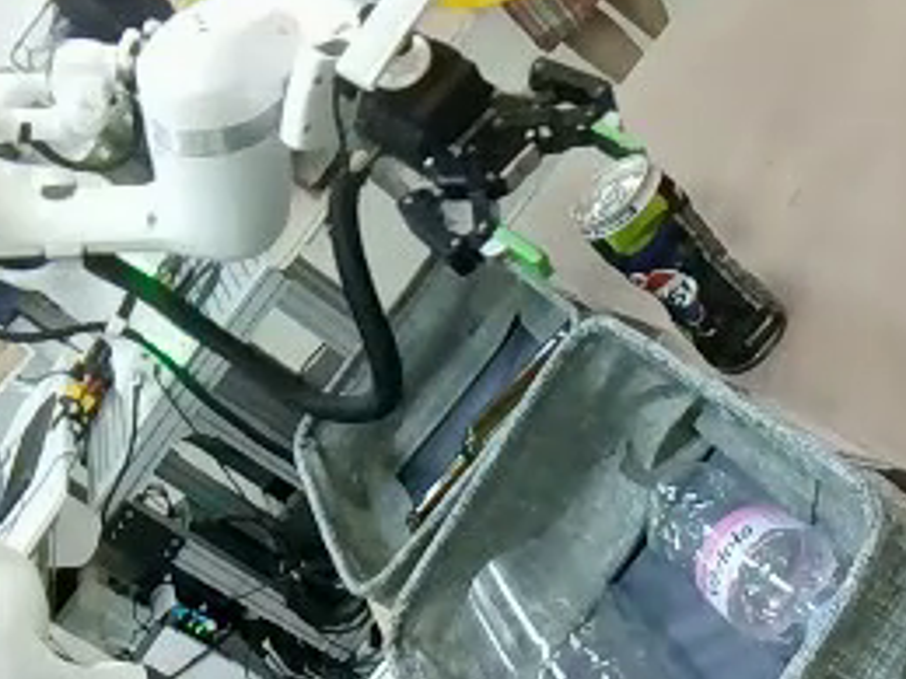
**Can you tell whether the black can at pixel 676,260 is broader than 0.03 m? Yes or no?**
Yes

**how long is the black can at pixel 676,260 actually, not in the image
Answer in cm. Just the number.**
14.1

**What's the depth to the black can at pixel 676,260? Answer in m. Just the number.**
0.688

